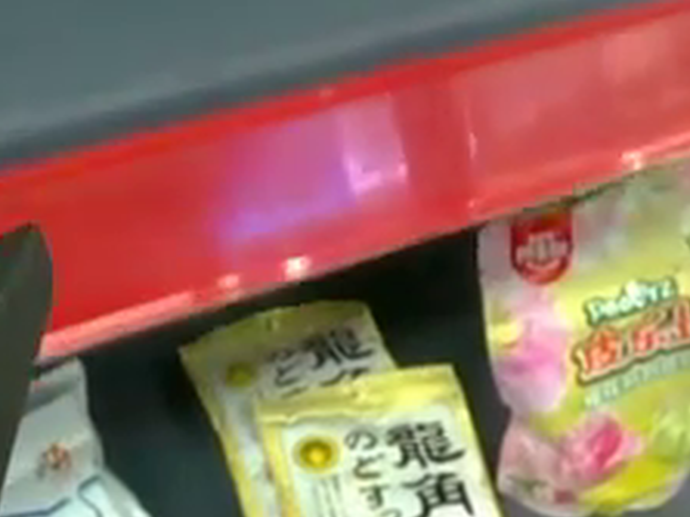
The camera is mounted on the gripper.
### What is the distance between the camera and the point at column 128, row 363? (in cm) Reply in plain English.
The point at column 128, row 363 sits 69.9cm from the camera.

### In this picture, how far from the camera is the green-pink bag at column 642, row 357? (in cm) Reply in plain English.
The green-pink bag at column 642, row 357 sits 55.1cm from the camera.

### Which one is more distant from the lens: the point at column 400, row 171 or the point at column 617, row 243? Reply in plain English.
Of the point at column 400, row 171 and the point at column 617, row 243, the one farther from the camera is the point at column 617, row 243.

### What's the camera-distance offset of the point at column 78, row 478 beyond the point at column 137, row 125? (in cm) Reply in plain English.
Taking the point at column 137, row 125 as the reference, the point at column 78, row 478 is farther away by 36.1cm.

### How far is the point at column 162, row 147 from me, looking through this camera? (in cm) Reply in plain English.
The camera depth at the point at column 162, row 147 is 21.4cm.

